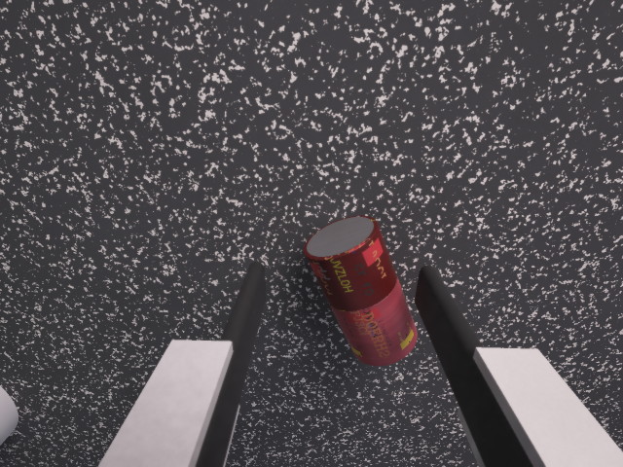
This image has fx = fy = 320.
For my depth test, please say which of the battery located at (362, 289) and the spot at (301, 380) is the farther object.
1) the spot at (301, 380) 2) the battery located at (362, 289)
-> 1
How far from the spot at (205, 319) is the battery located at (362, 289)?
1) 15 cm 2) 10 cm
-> 2
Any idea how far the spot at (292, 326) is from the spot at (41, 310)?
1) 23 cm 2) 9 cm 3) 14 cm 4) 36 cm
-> 3
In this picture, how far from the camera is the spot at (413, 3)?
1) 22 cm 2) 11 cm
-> 2
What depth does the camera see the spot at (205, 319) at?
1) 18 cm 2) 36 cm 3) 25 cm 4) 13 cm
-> 1
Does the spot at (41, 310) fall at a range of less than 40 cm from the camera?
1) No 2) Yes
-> 2
